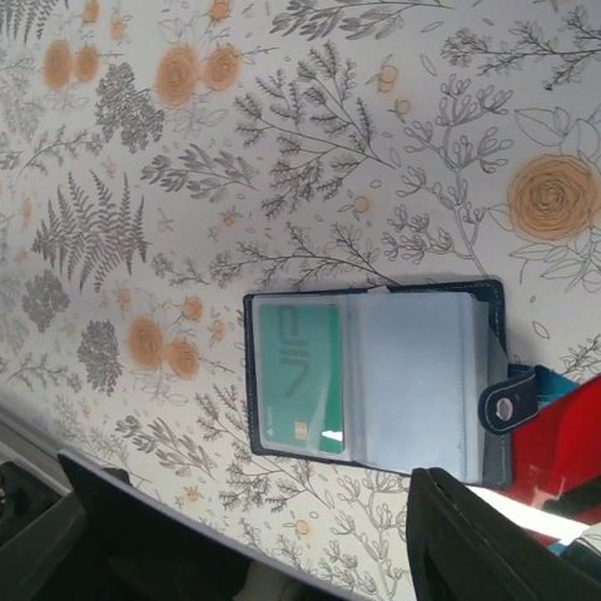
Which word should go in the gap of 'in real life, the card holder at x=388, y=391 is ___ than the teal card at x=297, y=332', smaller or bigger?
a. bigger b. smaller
a.
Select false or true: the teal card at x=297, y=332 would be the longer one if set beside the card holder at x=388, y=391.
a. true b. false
b.
